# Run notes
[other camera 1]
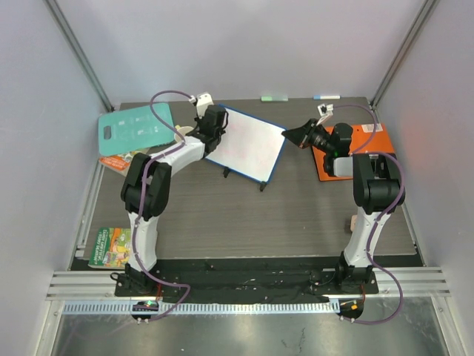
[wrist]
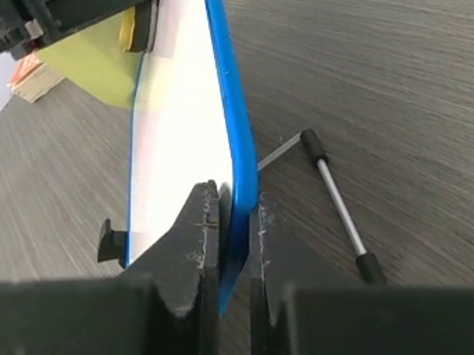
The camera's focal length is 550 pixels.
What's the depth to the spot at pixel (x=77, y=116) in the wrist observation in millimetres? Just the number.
586

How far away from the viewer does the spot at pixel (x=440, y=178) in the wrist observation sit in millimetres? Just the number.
270

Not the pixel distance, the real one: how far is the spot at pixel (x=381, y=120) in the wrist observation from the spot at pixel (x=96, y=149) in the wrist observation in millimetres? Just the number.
301

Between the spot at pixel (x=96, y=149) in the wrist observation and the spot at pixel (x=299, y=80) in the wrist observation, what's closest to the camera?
spot at pixel (x=299, y=80) in the wrist observation

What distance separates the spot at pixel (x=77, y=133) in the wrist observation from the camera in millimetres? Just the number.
567

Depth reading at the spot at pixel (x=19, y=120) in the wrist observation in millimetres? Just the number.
691

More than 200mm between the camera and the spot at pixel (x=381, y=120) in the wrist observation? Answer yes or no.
Yes

